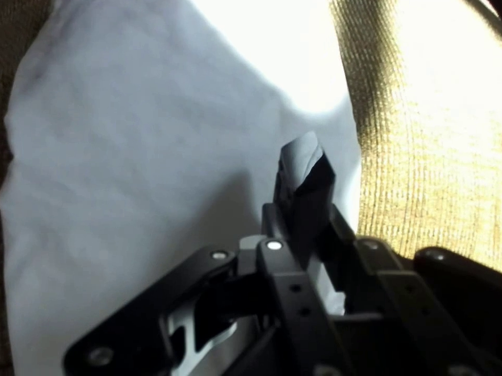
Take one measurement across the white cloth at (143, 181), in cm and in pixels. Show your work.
True span ≈ 18.7 cm
Edge pixels: (1, 192), (359, 165)
Span in pixels = √((359 − 1)² + (192 − 165)²) = 359 px
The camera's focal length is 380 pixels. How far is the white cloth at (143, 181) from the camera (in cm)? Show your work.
Depth = focal length × true span ÷ span in pixels = 380 × 18.7 ÷ 359 = 19.8 cm
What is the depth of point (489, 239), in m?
0.260
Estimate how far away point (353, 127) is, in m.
0.224
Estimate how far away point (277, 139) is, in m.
0.211
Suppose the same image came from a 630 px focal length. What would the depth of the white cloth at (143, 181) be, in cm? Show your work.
Depth = focal length × true span ÷ span in pixels = 630 × 18.7 ÷ 359 = 32.8 cm
